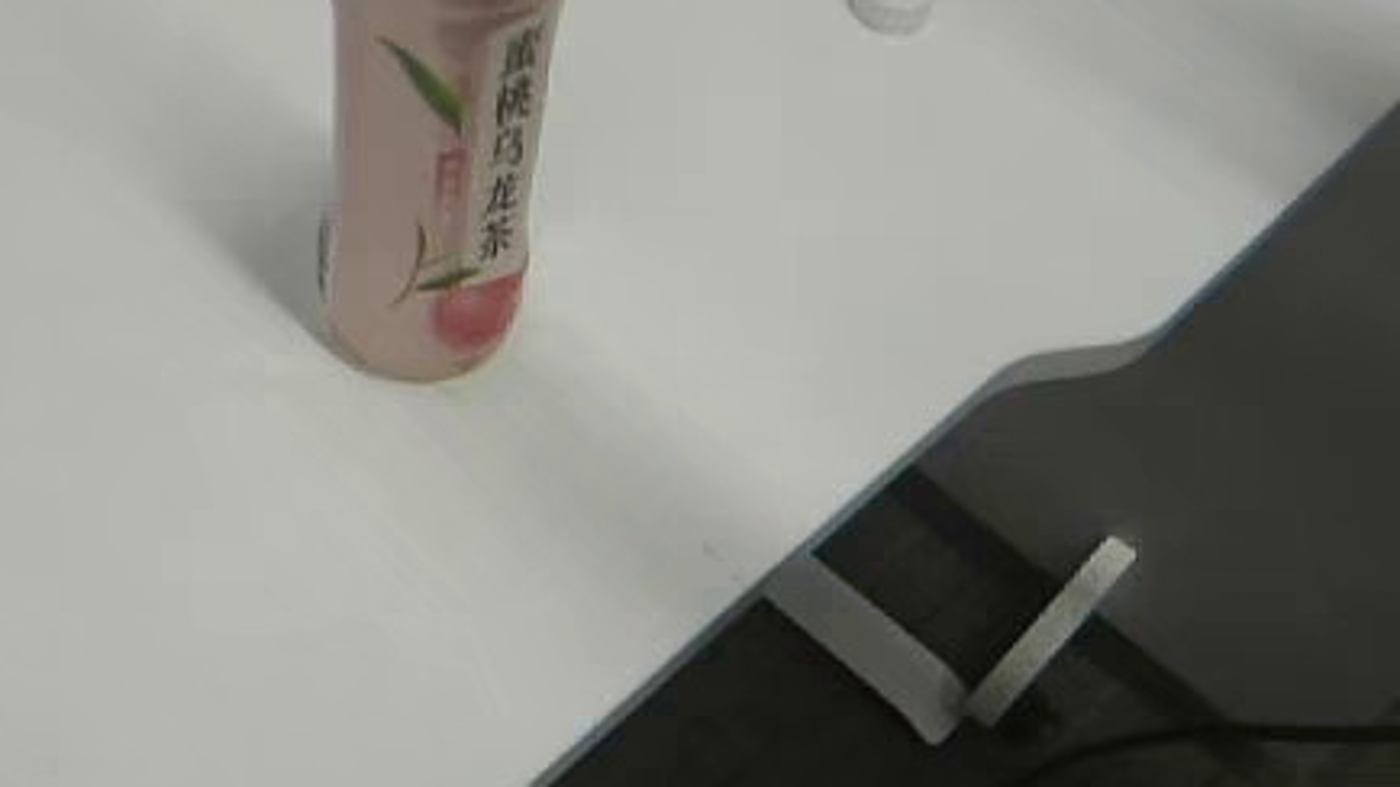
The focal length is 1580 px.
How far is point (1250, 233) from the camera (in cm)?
45.7
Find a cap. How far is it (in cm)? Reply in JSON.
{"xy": [891, 4], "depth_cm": 48.4}
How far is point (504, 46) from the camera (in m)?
0.31
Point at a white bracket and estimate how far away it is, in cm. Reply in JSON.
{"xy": [1053, 627], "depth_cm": 107.0}
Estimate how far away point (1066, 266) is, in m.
0.44
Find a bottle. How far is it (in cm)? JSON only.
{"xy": [446, 111], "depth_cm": 32.2}
